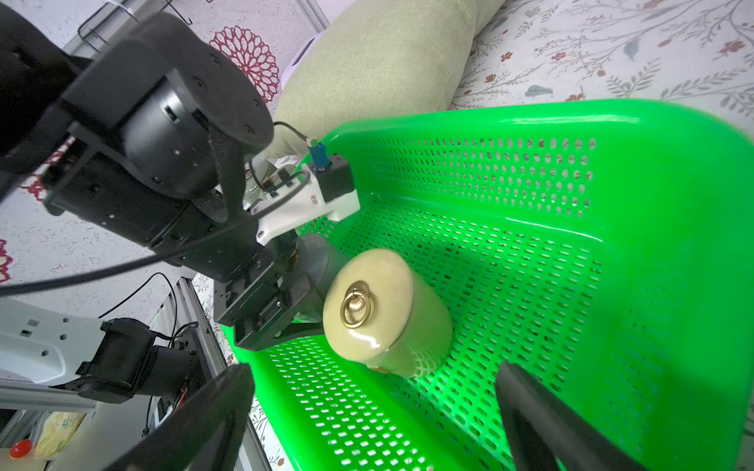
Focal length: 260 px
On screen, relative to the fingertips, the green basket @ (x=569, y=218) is higher.
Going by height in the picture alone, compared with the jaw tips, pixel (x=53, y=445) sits lower.
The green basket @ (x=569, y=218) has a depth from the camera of 21.6 cm.
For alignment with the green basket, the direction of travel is right.
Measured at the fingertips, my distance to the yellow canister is 7.7 cm.
